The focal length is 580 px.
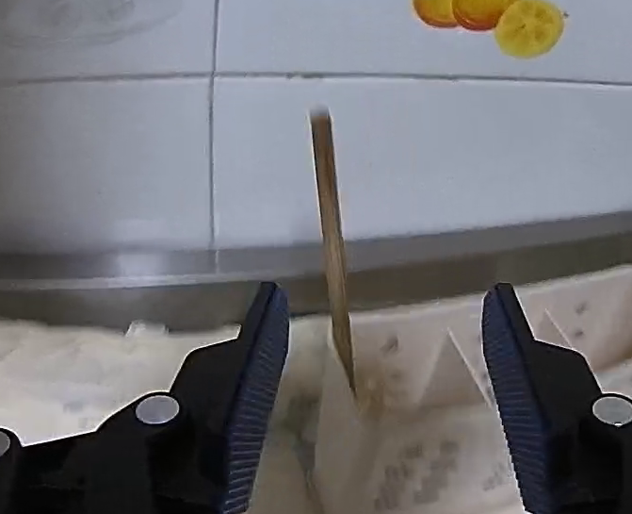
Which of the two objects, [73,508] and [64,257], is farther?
[64,257]

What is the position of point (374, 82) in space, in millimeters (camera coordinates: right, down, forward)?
(30, -92, 297)

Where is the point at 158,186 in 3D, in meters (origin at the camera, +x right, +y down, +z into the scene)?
(-0.087, -0.037, 0.311)

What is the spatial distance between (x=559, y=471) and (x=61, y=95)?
274mm

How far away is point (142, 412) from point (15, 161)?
24.8 centimetres

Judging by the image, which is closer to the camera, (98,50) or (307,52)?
(98,50)

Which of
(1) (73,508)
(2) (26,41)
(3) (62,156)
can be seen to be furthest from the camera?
(3) (62,156)

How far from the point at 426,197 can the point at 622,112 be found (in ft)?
0.499

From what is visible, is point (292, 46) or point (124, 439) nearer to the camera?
point (124, 439)

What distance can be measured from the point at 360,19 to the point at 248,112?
0.247 ft

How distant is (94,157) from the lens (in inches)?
11.47

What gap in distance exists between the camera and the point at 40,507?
0.245 feet

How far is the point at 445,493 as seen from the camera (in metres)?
0.291

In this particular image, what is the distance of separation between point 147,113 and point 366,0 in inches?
4.93

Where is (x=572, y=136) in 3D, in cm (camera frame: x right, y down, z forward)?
(17.0, -7.7, 35.3)

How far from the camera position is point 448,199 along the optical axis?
0.363 metres

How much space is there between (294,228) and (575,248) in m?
0.201

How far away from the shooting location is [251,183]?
0.322 metres

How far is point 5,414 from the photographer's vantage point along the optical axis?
322 millimetres

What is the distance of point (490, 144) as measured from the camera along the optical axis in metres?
0.342

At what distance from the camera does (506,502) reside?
32.7 cm

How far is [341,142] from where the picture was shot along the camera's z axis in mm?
318

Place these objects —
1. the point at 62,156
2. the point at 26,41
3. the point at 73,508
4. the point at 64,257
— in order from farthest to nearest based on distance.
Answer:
the point at 64,257, the point at 62,156, the point at 26,41, the point at 73,508
